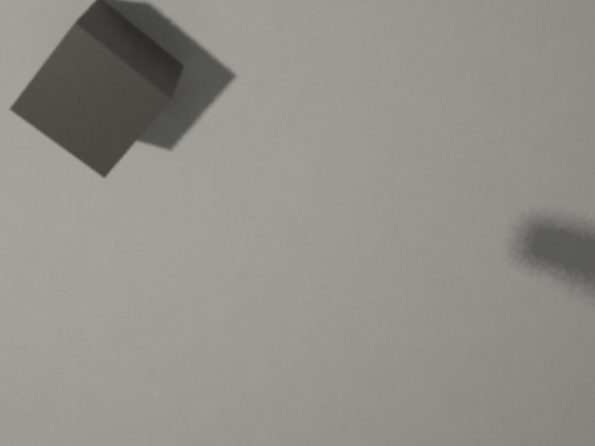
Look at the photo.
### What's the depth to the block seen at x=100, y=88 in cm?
23.0 centimetres

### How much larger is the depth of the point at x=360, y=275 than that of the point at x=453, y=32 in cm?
4.4 centimetres

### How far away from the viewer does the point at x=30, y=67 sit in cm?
26.2 centimetres

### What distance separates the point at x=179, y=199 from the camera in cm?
28.6 centimetres

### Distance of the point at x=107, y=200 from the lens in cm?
28.6 centimetres

